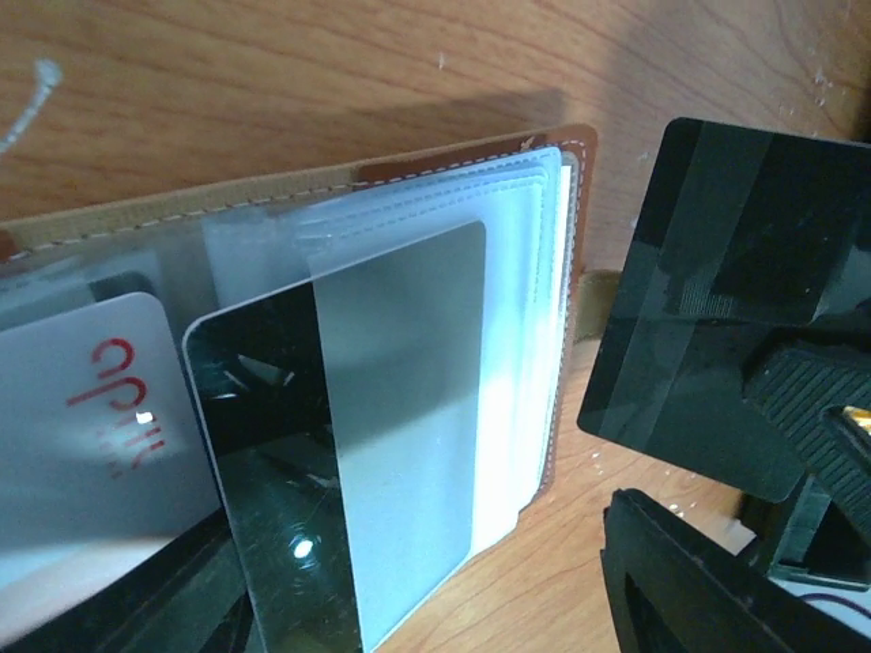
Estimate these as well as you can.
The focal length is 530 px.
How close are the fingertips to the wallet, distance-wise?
about 41 mm
